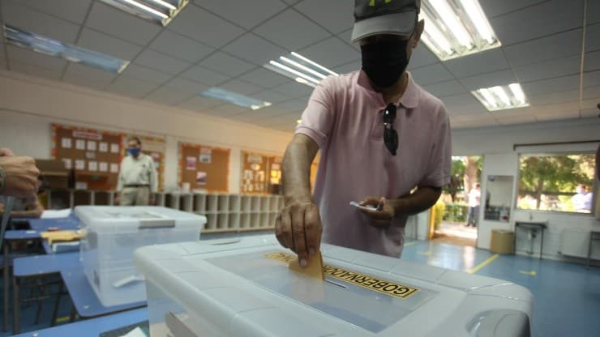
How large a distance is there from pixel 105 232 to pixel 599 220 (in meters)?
7.41

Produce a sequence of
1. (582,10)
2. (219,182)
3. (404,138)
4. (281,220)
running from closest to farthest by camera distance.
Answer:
1. (281,220)
2. (404,138)
3. (582,10)
4. (219,182)

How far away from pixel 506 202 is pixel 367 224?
6698mm

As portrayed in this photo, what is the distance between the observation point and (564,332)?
7.95ft

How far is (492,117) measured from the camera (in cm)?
542

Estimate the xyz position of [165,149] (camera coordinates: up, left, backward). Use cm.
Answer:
(40, 281, -594)

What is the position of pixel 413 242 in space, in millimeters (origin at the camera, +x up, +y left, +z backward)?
(-1678, -2558, -6410)

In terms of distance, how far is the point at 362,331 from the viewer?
1.04 ft

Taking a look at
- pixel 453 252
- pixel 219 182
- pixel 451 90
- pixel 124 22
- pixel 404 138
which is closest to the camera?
pixel 404 138

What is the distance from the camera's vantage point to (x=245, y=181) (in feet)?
24.0

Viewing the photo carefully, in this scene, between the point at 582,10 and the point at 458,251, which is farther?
the point at 458,251

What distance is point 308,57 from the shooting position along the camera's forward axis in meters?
3.29

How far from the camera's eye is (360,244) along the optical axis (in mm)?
893

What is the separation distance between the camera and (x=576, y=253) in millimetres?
5145

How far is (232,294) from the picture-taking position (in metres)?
0.38

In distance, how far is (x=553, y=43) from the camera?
2.72 m

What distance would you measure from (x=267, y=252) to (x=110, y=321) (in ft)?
1.78

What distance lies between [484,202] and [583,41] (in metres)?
4.36

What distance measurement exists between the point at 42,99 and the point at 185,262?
5.81 meters

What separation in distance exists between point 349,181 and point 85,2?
9.72 ft

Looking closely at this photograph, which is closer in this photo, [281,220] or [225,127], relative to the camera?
[281,220]

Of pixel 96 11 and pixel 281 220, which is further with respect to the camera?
pixel 96 11

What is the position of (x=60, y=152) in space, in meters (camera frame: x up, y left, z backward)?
(0.27, 4.03, -4.77)
